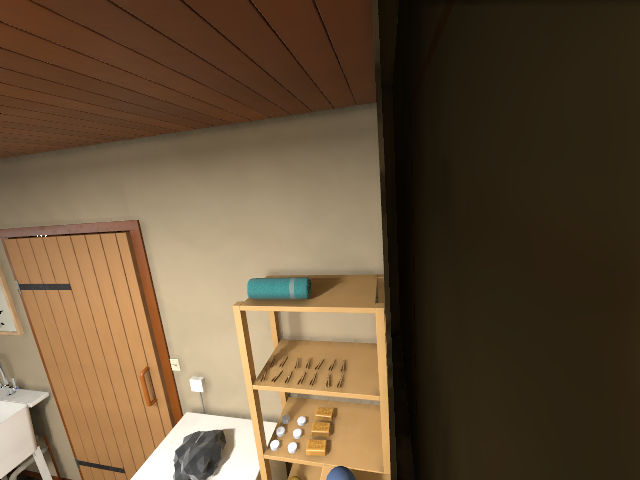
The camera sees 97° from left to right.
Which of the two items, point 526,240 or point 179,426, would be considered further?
point 179,426

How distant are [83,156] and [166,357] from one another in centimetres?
119.6

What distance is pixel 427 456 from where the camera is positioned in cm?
111.6

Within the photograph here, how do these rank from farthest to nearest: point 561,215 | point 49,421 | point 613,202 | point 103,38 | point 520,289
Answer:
1. point 49,421
2. point 103,38
3. point 520,289
4. point 561,215
5. point 613,202

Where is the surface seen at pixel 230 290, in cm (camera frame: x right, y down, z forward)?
(-46.8, 26.4, 147.6)

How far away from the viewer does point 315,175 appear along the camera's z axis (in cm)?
124.3

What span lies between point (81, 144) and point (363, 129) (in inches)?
55.15

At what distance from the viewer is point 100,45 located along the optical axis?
0.521m

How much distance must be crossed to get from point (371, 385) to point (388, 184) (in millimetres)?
2721

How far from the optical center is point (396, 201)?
3.337 meters

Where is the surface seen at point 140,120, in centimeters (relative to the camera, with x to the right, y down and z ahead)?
(-67.8, -45.2, 106.7)

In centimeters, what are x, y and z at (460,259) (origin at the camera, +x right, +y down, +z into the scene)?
(24.0, 3.3, 48.2)

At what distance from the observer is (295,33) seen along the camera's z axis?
54.2cm

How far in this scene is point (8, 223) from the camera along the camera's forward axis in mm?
1718

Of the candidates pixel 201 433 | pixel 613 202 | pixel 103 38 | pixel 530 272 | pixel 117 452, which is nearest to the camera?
pixel 613 202

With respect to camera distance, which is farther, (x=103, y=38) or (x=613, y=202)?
(x=103, y=38)

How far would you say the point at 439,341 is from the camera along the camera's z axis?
0.728 meters

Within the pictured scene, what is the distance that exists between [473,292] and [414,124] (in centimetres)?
87.9

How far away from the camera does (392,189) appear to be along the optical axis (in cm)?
343.3

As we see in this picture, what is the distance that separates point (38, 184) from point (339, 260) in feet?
5.762

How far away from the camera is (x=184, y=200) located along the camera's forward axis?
141.5 centimetres

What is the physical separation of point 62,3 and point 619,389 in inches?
28.30

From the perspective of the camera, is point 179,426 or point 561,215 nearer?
point 561,215
